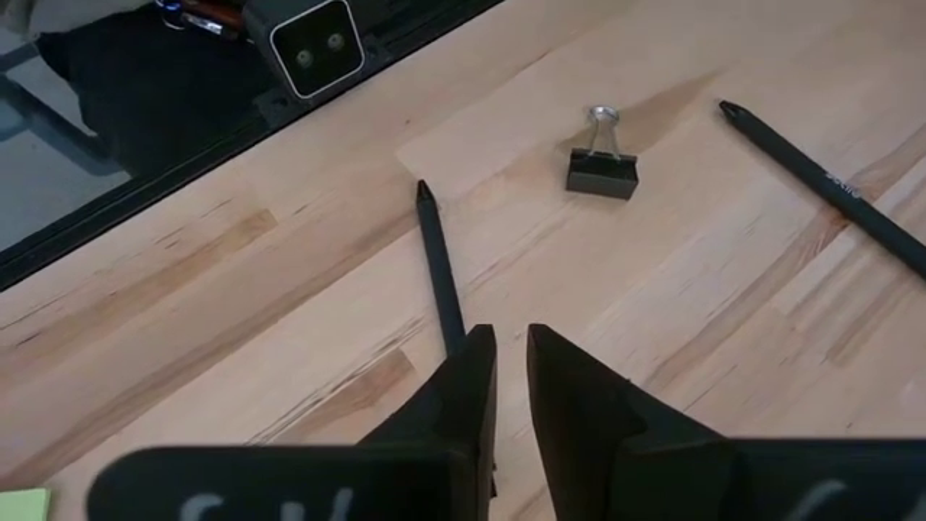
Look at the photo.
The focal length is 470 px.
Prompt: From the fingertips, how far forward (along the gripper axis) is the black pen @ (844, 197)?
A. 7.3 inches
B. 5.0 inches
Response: B

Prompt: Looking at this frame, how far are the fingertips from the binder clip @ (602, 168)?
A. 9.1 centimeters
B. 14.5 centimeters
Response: B

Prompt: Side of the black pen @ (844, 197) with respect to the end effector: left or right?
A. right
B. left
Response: A

